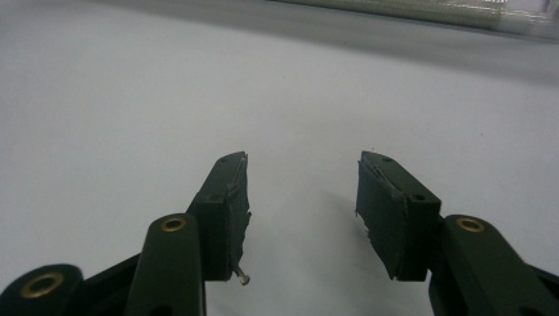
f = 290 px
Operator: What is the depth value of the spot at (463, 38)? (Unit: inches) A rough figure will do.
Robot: 7 in
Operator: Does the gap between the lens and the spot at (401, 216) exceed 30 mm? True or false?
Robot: true
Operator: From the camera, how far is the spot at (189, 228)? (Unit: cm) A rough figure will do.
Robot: 7 cm
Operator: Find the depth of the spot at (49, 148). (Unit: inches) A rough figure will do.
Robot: 7 in
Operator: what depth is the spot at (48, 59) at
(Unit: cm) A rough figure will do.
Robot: 23 cm
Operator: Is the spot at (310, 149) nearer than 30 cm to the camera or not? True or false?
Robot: true
